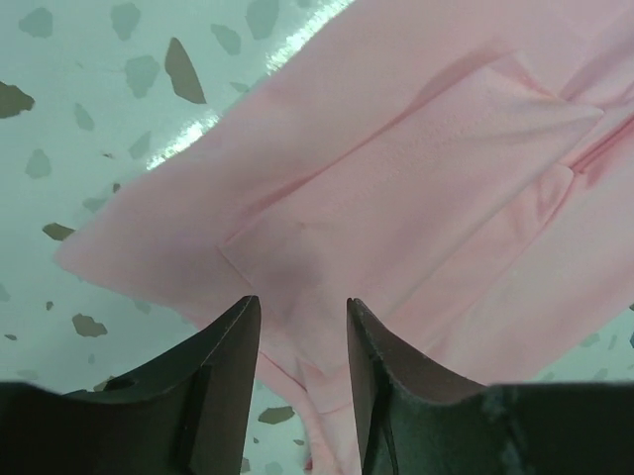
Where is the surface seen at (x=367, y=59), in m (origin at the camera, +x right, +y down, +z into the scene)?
(0.020, -0.081, 0.172)

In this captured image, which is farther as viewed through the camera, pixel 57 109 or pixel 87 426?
pixel 57 109

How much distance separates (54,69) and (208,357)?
147mm

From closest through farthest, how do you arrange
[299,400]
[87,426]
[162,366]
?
[87,426], [162,366], [299,400]

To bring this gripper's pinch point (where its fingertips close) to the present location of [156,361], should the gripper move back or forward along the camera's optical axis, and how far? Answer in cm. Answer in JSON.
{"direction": "back", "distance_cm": 6.3}

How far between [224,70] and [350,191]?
77mm

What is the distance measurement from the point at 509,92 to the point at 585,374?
189mm

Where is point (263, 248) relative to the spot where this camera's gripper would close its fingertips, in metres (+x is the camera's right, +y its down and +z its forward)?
(-0.021, -0.020, 0.041)

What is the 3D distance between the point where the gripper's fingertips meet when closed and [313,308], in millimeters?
58

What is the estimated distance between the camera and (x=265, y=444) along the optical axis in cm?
23.2

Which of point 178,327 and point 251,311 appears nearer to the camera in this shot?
point 251,311

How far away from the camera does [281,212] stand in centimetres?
18.5

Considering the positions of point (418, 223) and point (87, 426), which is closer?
point (87, 426)

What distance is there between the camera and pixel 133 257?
0.590ft

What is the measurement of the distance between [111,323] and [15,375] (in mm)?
58

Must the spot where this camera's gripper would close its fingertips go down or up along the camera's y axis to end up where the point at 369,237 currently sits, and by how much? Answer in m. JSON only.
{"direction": "up", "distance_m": 0.026}

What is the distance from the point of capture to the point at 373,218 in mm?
192

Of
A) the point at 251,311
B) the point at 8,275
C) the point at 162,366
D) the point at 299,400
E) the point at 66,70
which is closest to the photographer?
the point at 162,366

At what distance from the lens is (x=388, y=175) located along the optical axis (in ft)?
0.610

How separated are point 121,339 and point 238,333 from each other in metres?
0.126

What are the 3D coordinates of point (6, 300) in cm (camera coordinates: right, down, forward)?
(-15.3, 2.9, 18.5)

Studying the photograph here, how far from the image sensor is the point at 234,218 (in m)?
0.185

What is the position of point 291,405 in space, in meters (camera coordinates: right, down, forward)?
(-0.019, 0.096, 0.225)

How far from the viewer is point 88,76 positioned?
0.525 feet

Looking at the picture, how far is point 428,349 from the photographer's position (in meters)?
0.225

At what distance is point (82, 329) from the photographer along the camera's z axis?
0.637 ft

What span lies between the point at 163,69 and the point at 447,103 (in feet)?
0.410
